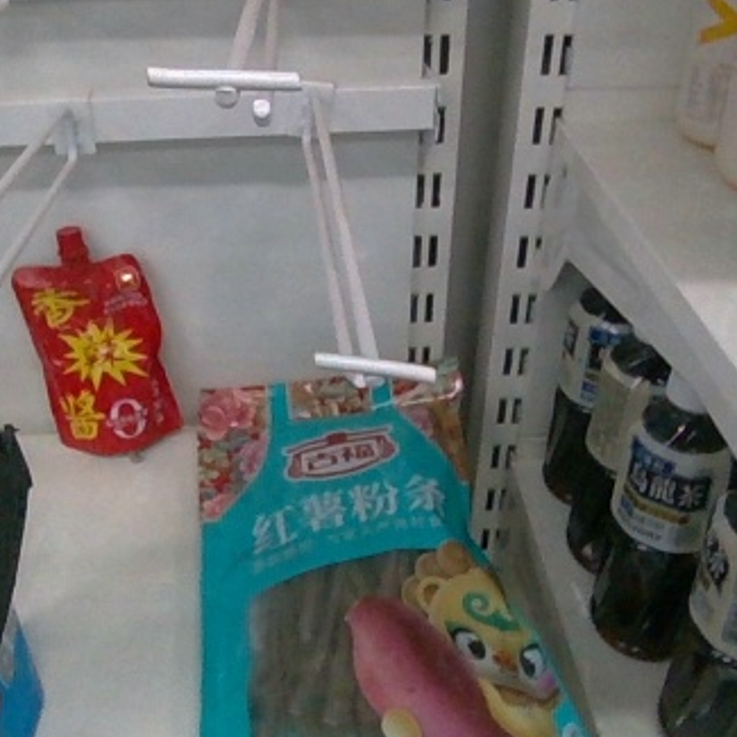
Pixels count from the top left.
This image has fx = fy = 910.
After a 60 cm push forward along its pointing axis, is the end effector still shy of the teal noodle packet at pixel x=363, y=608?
No.
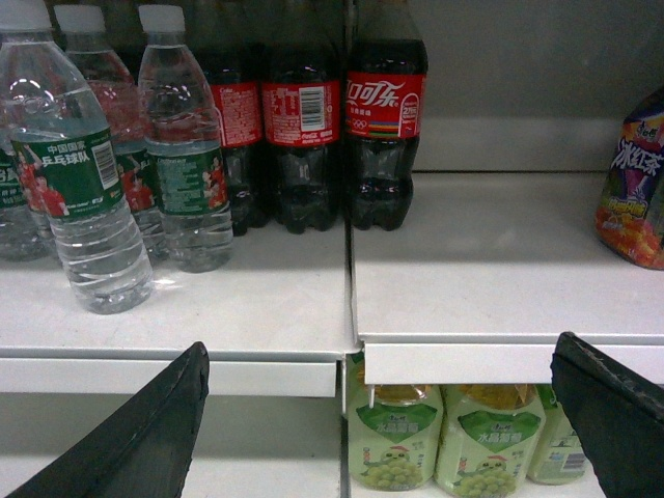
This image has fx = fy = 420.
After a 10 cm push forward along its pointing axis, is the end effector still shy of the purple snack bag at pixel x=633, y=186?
Yes.
